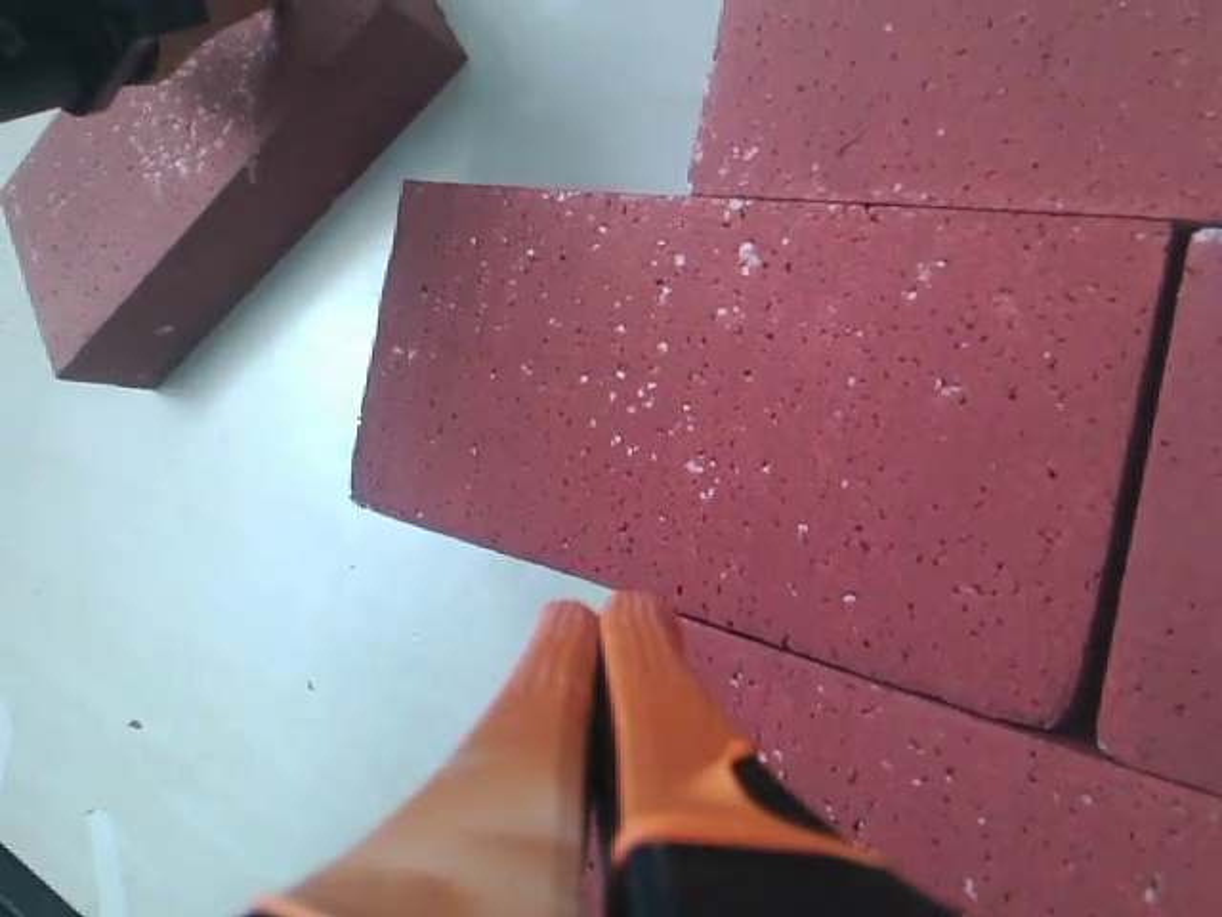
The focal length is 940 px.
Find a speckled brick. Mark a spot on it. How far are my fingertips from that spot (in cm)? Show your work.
Where the fingertips would meet: pixel (603, 669), depth ≈ 12.0 cm
Speckled brick: pixel (833, 428), depth ≈ 24.5 cm
Forward = object depth - fingertip depth = 24.5 - 12.0 = 12.5 cm
Right of the fingertips ≈ 5.9 cm
Down from the fingertips ≈ -2.9 cm
Total distance = sqrt(forward^2 + right^2 + down^2) = sqrt(12.5^2 + 5.9^2 + (-2.9)^2) = 14.1 cm
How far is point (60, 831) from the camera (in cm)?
48.6
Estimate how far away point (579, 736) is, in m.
0.084
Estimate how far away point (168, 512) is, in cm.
46.5
